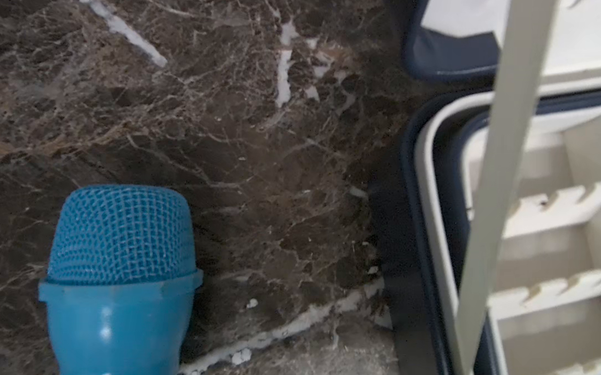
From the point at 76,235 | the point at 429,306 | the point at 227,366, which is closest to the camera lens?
the point at 429,306

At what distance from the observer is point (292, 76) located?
0.581ft

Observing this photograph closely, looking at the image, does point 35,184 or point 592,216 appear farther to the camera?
point 35,184

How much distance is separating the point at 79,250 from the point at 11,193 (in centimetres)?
7.2

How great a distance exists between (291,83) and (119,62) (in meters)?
0.08

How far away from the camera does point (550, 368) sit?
0.11 meters

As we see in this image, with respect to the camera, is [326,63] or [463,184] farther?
[326,63]

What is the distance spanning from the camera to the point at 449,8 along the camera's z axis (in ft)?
0.33

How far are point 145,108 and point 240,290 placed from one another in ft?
0.28

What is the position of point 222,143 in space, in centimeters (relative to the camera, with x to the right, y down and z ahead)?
(-3.4, -1.9, 17.4)

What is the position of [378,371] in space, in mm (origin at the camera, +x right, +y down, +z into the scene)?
(35, 77, 162)

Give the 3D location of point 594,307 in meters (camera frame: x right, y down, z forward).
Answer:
(0.100, 0.038, 0.115)

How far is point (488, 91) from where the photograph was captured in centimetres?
10.8

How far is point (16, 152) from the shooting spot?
174 millimetres

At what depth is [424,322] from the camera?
10.5 centimetres

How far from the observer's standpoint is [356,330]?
0.16 metres

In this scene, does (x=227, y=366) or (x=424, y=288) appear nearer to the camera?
(x=424, y=288)

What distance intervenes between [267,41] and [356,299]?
4.68 inches

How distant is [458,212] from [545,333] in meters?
0.06

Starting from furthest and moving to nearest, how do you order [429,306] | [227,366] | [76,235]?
1. [227,366]
2. [76,235]
3. [429,306]

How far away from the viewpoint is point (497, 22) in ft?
0.35

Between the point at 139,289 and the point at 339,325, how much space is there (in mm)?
84

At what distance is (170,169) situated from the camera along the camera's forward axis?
0.17 metres
